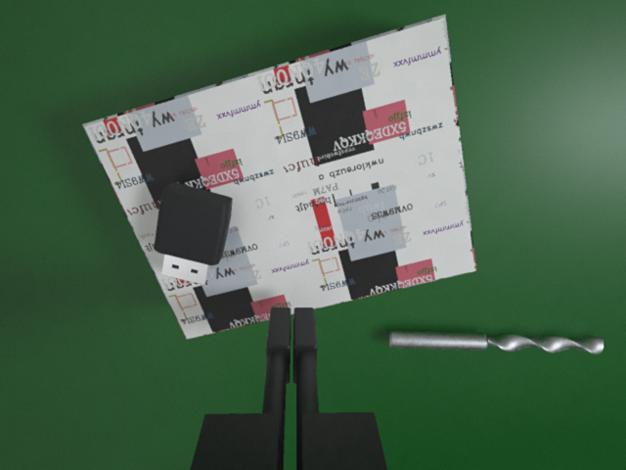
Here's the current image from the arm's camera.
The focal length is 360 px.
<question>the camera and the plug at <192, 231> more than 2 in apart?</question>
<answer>Yes.</answer>
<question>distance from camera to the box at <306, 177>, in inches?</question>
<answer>4.5 in.</answer>
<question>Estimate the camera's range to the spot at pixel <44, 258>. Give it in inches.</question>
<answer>6.0 in.</answer>
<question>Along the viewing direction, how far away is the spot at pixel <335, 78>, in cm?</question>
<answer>10.4 cm.</answer>
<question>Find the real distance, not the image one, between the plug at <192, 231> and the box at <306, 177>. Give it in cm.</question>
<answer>3.9 cm.</answer>
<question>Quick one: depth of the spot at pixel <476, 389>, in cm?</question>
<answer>18.0 cm.</answer>
